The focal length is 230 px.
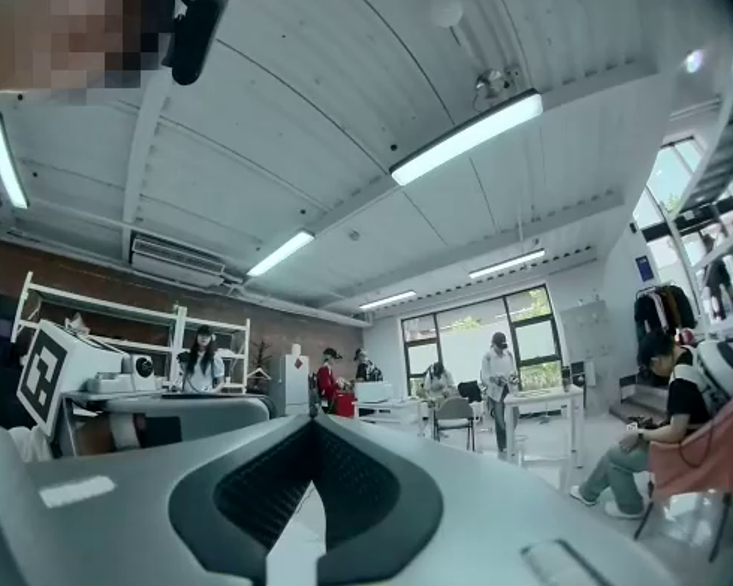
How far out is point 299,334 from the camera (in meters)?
4.785

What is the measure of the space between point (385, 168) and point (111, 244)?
3881mm

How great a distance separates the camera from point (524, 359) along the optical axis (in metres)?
4.547

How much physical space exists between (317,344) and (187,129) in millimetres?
4661

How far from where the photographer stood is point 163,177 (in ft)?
5.032

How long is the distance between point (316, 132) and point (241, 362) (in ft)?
10.491

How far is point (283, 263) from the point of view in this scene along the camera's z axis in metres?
3.471

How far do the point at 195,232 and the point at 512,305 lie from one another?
6.080 meters

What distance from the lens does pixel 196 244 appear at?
262.0 cm

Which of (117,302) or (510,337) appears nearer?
(117,302)

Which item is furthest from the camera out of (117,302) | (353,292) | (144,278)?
(353,292)

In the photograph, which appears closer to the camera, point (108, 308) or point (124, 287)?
point (108, 308)

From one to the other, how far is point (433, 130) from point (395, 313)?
451.0 centimetres

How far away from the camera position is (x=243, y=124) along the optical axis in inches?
54.07

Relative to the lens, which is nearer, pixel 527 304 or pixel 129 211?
pixel 129 211

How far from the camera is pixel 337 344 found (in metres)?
5.638

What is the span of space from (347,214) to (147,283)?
326.6 centimetres

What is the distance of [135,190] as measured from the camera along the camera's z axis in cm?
143.9

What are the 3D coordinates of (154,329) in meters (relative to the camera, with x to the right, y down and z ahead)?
(-3.112, 0.524, 2.443)

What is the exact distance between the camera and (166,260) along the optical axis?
2352mm

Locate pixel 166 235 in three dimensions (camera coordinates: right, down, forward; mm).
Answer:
(-2593, -828, 2257)

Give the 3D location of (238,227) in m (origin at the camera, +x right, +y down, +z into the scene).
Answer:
(-1.571, -0.851, 2.514)

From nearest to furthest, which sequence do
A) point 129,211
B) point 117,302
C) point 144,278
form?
point 129,211 → point 117,302 → point 144,278
